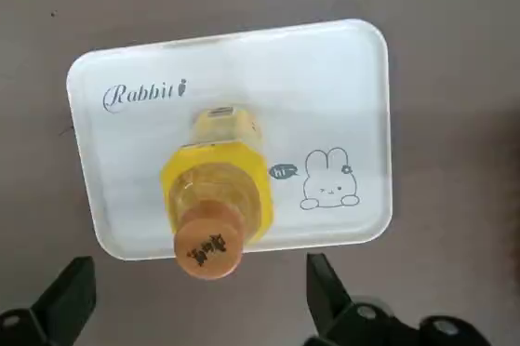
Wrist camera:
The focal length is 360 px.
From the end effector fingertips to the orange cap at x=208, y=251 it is 0.3 in.
